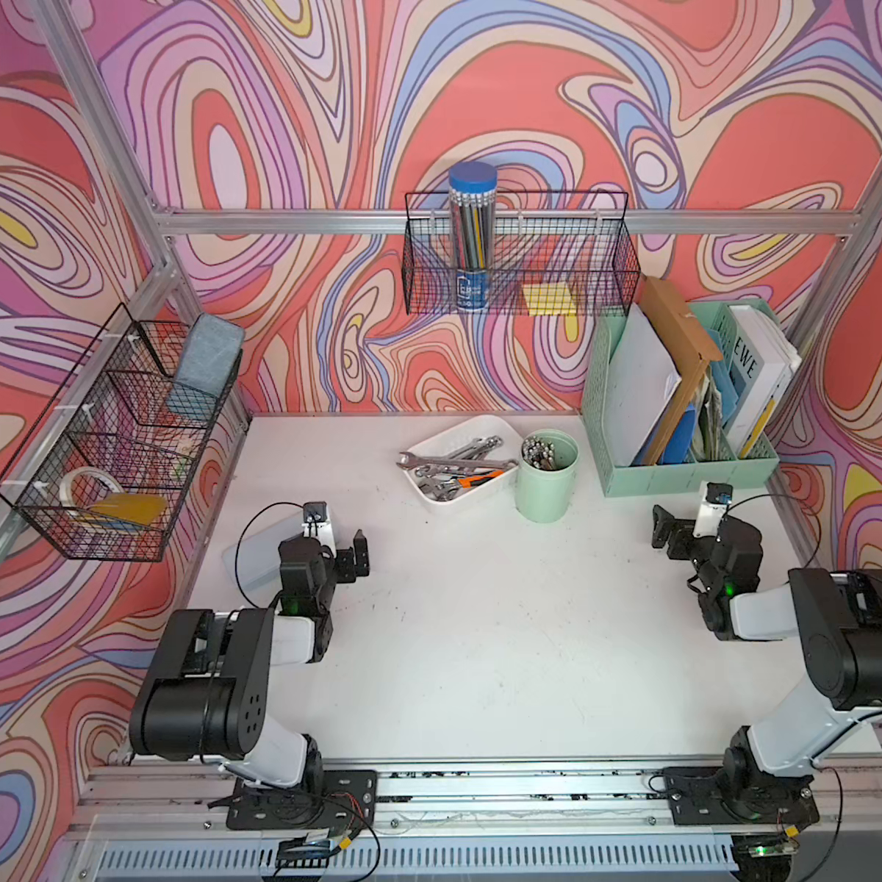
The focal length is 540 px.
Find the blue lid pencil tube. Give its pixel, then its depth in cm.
(470, 252), 79.3 cm
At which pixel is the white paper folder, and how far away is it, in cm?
(644, 377), 97.1 cm
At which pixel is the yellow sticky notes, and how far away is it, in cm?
(551, 296), 92.2 cm
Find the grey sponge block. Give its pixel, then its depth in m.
(210, 355), 0.825 m
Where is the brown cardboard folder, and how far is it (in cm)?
(693, 353), 84.6 cm
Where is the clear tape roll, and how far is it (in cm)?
(65, 497), 66.7 cm
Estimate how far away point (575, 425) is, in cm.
120.8
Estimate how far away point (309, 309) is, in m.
1.061
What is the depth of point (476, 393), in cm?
122.7
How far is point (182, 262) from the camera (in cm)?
97.3
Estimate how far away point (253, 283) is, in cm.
101.3
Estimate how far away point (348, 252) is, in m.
0.977
